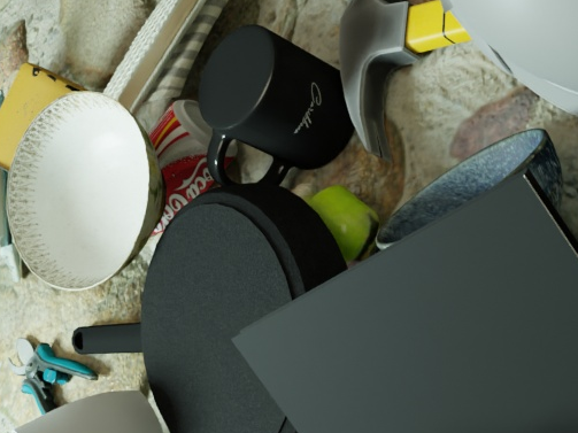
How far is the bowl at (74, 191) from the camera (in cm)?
78.9
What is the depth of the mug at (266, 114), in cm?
75.3
